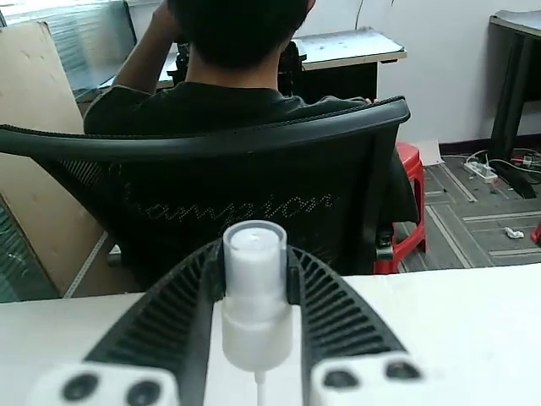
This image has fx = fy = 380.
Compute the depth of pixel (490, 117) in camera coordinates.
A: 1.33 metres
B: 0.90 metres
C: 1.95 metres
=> C
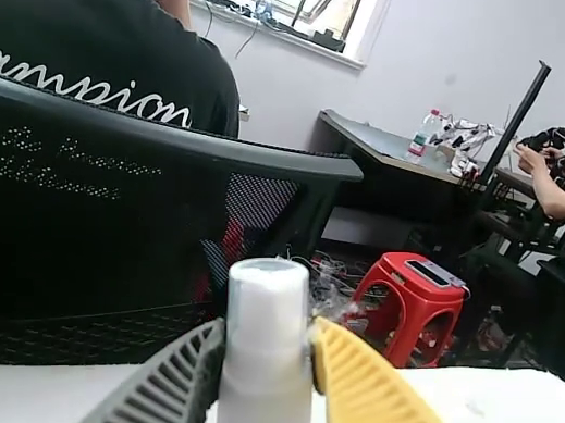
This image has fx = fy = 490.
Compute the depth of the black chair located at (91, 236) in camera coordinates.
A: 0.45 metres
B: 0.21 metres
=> A
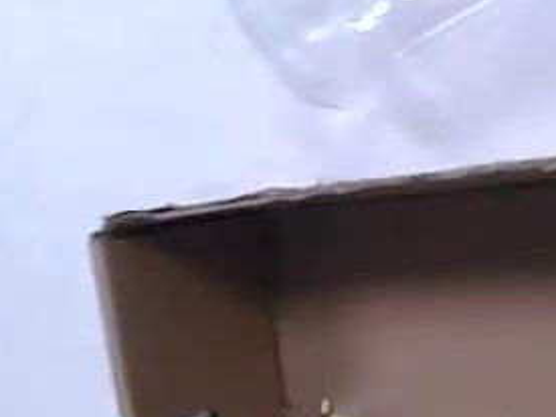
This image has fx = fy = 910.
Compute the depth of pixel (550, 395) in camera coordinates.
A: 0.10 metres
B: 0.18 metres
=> B
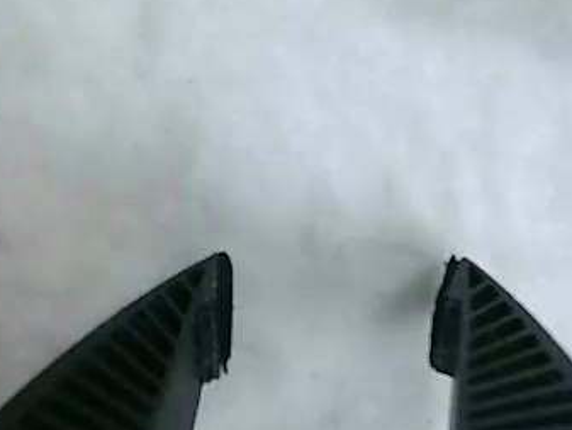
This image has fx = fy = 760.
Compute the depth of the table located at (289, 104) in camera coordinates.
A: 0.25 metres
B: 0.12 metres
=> B
